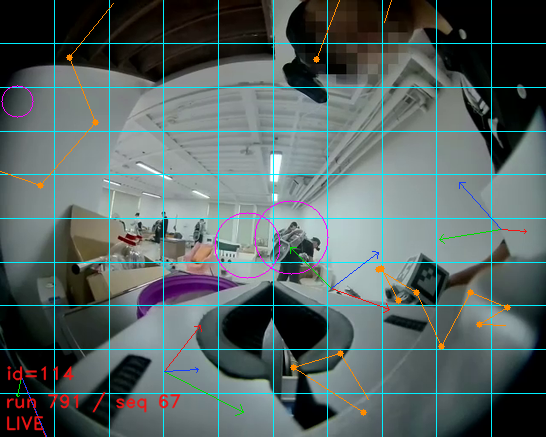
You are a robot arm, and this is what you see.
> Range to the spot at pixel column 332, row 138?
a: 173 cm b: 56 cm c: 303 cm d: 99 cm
a
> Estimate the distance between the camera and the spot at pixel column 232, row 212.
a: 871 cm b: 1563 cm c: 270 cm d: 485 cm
d
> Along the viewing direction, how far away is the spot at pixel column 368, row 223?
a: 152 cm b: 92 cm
a
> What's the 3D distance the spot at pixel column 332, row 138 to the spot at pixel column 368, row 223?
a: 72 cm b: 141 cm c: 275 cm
b
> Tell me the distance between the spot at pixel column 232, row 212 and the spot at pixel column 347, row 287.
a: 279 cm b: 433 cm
b
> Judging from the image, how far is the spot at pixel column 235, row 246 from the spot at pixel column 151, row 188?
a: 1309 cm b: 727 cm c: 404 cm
c
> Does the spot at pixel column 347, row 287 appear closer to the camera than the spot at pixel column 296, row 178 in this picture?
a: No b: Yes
b
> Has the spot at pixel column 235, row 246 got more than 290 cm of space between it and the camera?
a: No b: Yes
b
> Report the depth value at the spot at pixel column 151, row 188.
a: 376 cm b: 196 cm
a
